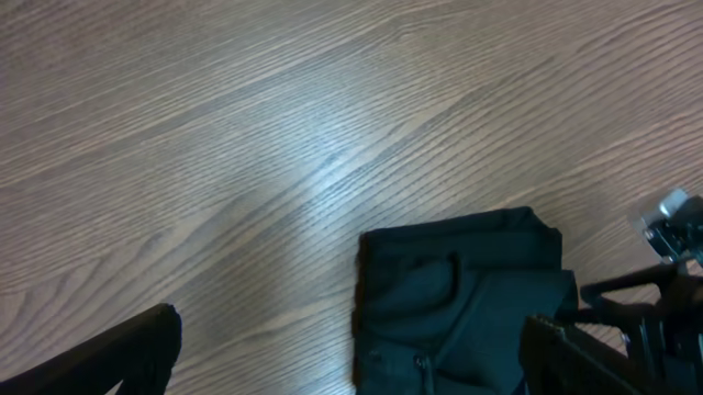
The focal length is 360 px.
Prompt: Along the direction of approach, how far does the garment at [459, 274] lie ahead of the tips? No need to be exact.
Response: around 20 cm

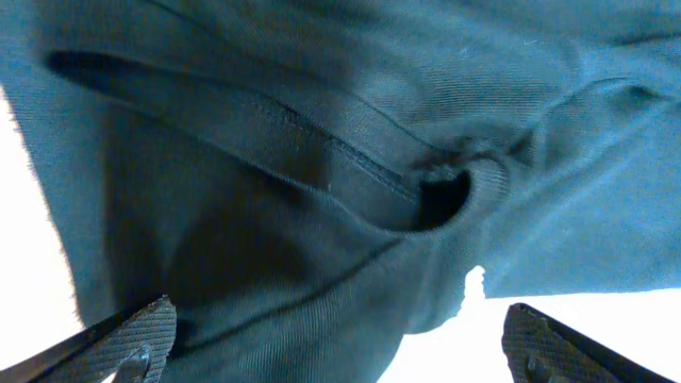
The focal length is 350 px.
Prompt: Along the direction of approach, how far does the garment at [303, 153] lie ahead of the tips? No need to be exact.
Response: around 6 cm

